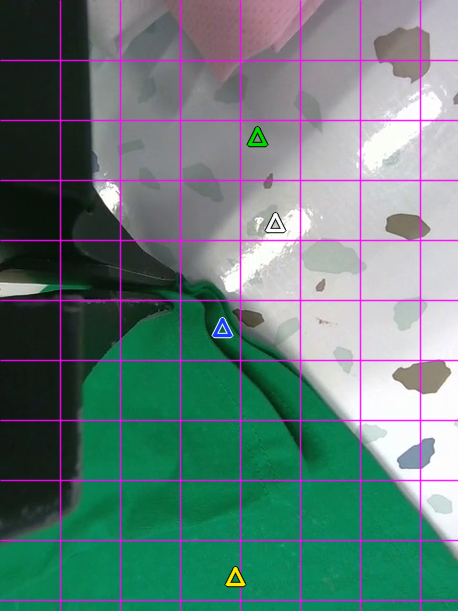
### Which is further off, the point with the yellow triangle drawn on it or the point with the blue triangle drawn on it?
the point with the yellow triangle drawn on it

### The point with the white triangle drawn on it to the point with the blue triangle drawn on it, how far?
approximately 5cm

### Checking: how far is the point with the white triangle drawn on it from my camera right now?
approximately 13cm

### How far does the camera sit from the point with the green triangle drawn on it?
approximately 12cm

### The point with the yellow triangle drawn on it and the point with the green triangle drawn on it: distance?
approximately 23cm

